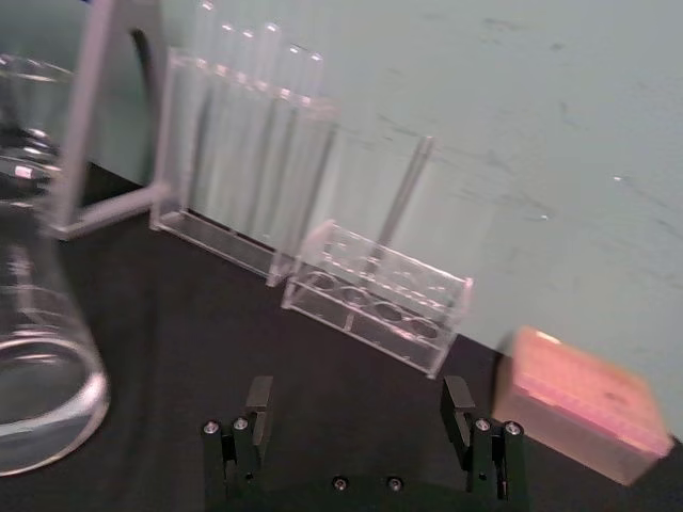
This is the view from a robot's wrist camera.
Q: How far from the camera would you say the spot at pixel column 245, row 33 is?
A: 42.1 centimeters
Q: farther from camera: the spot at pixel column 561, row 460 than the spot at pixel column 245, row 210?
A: No
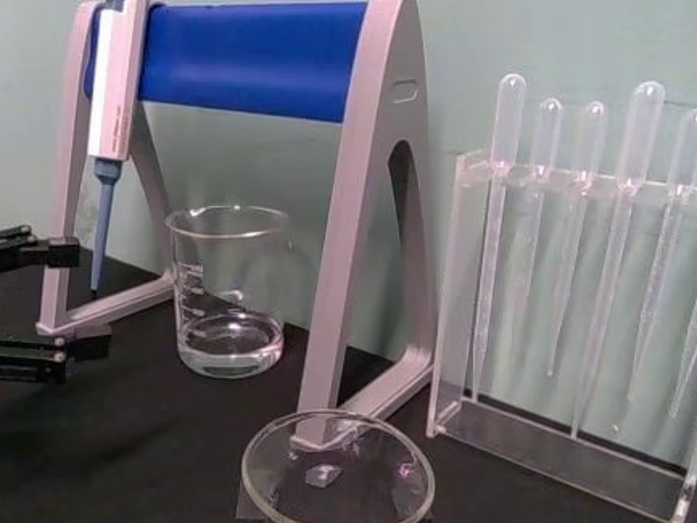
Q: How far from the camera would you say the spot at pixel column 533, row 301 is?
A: 43.7 centimeters
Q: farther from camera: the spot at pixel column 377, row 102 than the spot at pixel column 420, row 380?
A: No
